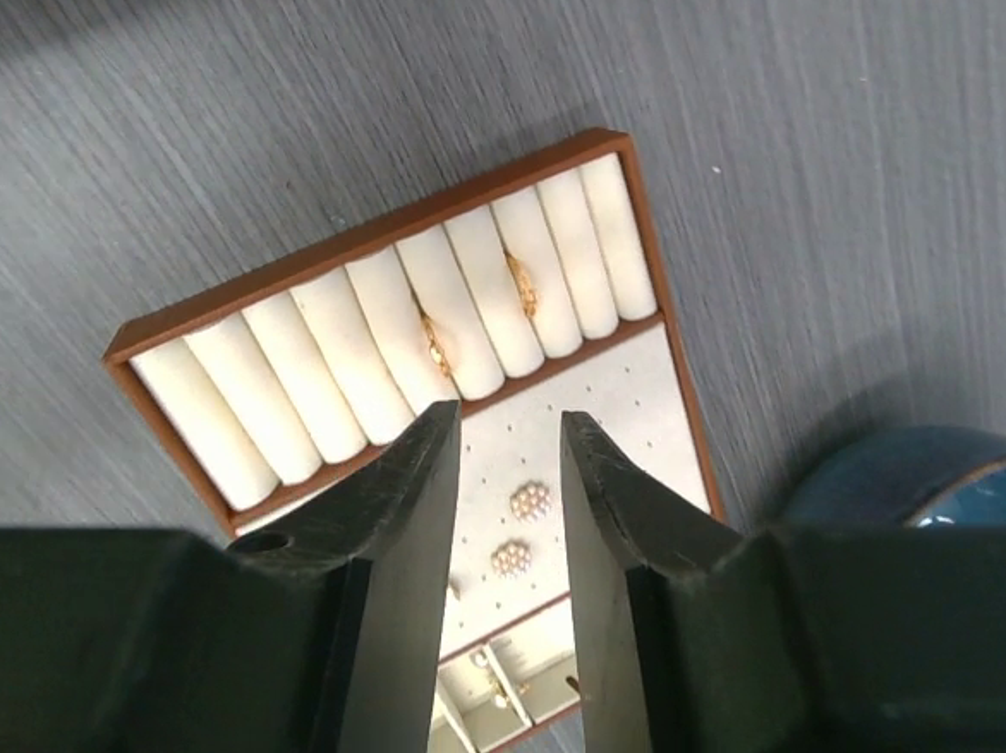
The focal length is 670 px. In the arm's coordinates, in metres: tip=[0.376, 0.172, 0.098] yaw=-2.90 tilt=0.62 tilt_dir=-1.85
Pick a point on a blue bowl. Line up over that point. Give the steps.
Blue bowl: pixel (919, 475)
Where the gripper would land: (445, 341)
Error right in the image ≈ 0.167 m
Error up in the image ≈ -0.060 m
Image right, in the arm's axes = (cos(yaw), sin(yaw)) = (cos(-2.90), sin(-2.90)) = (-0.971, -0.239)
Image up, in the arm's axes = (-sin(yaw), cos(yaw)) = (0.239, -0.971)
Move = error right * image right + error up * image up = 0.167 * (-0.971, -0.239) + (-0.060) * (0.239, -0.971) = (-0.176, 0.018) m
New position = tip + move = (0.376, 0.172) + (-0.176, 0.018) = (0.200, 0.190) m
Distance to move = sqrt((-0.176)^2 + 0.018^2) = 0.177 m
Lined up before the move (within 0.02 m)? 0.177 >= 0.02, so no
